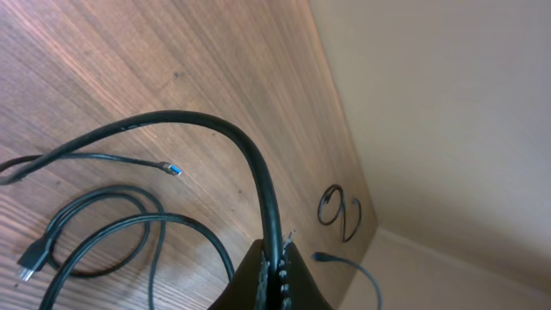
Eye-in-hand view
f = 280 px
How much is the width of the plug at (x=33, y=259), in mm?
It's about 22 mm across.
